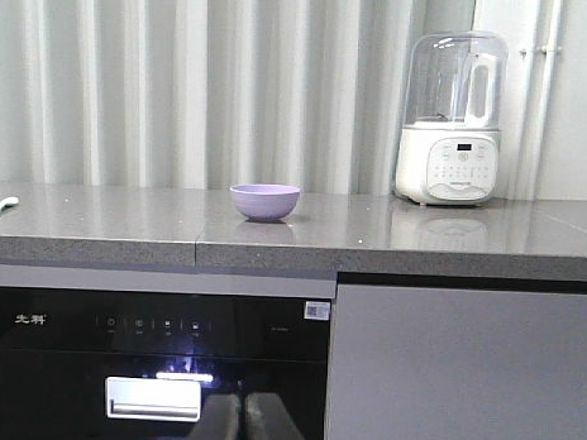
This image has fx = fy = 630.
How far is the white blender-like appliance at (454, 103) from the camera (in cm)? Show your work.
True size ≈ 36.6 cm
Opposite edges: (443, 204), (462, 32)
Size in pixels = √((462 − 443)² + (204 − 32)²) = 173 px
Distance = focal length × true size ÷ size in pixels = 630 × 36.6 ÷ 173 = 133.3 cm
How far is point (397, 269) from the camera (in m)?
0.974
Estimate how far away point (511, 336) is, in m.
1.001
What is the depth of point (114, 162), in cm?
167.0
